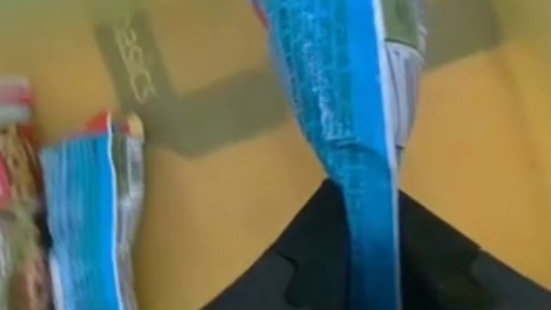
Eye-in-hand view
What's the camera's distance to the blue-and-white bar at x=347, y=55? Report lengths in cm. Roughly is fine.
About 9 centimeters
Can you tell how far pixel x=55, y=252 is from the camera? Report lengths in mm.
About 220 millimeters
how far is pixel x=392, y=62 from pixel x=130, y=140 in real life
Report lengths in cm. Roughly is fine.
About 16 centimeters
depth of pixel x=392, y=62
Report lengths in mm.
About 91 millimeters
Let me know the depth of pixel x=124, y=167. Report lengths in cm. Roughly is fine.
About 22 centimeters
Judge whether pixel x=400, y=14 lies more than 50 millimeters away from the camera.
Yes
